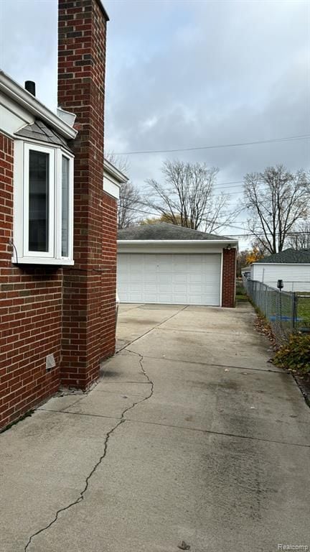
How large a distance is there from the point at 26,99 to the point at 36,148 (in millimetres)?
474

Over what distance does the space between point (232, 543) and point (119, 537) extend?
68 centimetres

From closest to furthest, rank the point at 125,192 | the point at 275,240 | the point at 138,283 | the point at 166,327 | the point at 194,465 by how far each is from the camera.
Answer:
the point at 194,465, the point at 166,327, the point at 138,283, the point at 125,192, the point at 275,240

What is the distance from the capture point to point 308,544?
2256 millimetres

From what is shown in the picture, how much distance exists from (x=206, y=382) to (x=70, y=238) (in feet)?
9.25

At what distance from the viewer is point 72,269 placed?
4754 millimetres

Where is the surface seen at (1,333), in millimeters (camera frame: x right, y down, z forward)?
(-1438, 540, 3514)

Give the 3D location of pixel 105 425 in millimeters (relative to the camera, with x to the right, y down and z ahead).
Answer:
(-507, 1520, 3822)

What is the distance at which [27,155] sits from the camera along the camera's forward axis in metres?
3.78

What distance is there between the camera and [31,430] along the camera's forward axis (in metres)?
3.60

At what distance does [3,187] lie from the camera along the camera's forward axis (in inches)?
140

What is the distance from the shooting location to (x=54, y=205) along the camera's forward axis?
4121 mm

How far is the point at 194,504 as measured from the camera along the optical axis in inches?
103

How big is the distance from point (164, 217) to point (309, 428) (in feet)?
129

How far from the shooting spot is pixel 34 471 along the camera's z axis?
9.59 ft

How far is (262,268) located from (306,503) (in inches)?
1255

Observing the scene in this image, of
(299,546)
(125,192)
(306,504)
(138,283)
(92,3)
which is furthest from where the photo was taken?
(125,192)

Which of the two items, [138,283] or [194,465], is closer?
[194,465]

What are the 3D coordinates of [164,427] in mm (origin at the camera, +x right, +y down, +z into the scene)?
(100, 1552, 3865)

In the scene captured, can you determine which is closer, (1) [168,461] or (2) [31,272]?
(1) [168,461]

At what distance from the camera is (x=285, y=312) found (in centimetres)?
809

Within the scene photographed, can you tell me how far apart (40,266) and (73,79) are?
8.05 feet

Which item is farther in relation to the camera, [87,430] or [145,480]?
[87,430]
